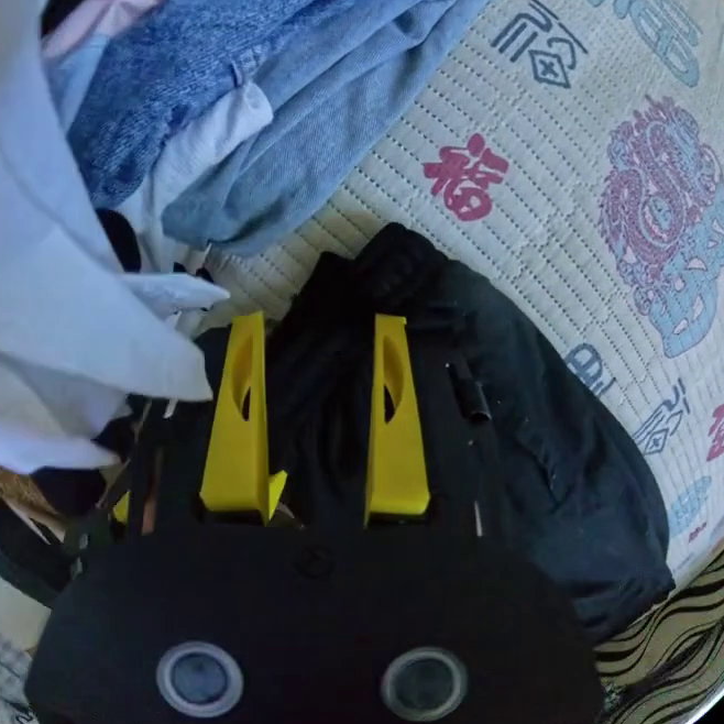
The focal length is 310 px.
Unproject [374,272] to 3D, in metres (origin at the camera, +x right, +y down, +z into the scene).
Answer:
(0.008, -0.050, 0.170)

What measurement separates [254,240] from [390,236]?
0.268ft

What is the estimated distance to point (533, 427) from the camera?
188mm

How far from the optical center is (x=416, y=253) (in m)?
0.16

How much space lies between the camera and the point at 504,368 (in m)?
0.18

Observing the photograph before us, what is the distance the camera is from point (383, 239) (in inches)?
6.59

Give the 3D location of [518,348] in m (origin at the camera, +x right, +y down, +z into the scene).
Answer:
(0.099, -0.006, 0.183)

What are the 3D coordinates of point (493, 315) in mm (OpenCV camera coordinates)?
(79, -26, 176)

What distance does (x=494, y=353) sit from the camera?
0.18 m

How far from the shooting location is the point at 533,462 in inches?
7.43

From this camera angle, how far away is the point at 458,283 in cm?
16.7

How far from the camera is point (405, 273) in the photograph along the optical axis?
167 millimetres

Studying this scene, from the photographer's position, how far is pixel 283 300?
213 mm
